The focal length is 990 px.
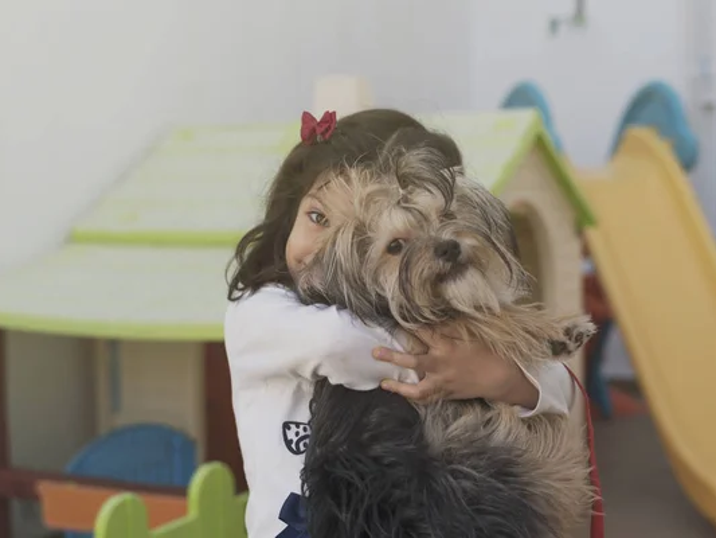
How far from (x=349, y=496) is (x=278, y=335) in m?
0.22

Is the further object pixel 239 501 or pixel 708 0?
pixel 708 0

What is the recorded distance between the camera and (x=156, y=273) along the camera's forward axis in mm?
2298

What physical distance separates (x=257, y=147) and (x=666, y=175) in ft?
5.36

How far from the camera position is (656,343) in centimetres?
313

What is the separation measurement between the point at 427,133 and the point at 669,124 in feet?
9.38

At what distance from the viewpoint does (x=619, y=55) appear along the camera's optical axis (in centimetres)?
480

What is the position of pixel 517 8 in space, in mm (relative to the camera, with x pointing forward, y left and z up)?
(5017, -812, 1320)

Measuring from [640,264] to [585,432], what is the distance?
2.07m

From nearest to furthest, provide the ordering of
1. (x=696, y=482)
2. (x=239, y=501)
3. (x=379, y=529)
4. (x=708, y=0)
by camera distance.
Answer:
(x=379, y=529) → (x=239, y=501) → (x=696, y=482) → (x=708, y=0)

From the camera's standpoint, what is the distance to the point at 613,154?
411 centimetres

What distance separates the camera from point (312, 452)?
3.52 feet

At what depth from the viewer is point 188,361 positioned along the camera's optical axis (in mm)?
2685

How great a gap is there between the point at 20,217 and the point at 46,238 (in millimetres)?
101

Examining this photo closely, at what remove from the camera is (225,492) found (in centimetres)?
179

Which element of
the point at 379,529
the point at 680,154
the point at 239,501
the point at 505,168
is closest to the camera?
the point at 379,529

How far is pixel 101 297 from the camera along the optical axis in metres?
2.16

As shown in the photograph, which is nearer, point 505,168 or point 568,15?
point 505,168

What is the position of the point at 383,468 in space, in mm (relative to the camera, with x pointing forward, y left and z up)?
(1021, -26, -206)

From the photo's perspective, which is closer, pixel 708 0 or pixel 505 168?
pixel 505 168

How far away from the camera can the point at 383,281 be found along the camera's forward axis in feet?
3.49

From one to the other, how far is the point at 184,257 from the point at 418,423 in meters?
1.41

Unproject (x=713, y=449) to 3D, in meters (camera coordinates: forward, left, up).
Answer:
(2.84, -1.03, -0.52)
